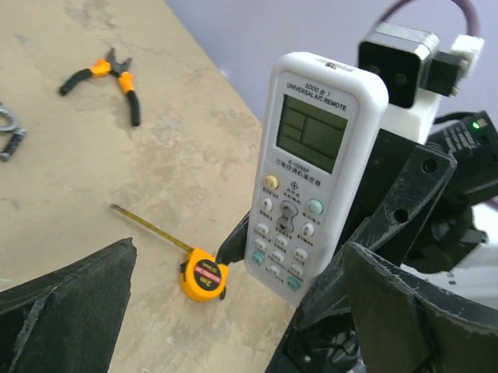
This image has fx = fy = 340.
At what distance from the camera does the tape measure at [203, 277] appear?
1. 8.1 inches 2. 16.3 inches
2
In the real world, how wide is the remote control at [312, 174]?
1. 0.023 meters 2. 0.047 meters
2
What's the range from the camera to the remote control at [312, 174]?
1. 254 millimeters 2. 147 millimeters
2
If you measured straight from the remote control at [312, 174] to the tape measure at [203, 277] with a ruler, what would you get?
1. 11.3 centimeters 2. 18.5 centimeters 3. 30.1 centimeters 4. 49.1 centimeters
3
